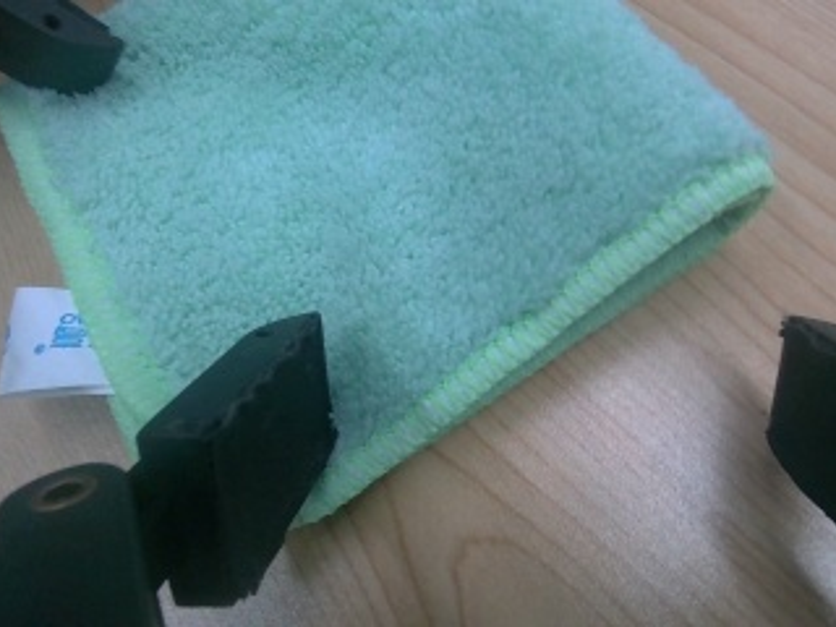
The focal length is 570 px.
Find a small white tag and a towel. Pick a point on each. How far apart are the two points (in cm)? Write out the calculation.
Small white tag: at (50, 359), depth ≈ 9.8 cm
Towel: at (442, 171), depth ≈ 10.2 cm
Offset across the image ≈ 7.5 cm
Depth offset = 10.2 - 9.8 = 0.4 cm
Total distance = sqrt(offset across the image^2 + depth offset^2) = sqrt(7.5^2 + 0.4^2) = 7.5 cm
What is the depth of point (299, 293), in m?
0.10
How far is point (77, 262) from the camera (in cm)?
10.1
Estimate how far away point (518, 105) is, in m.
0.10
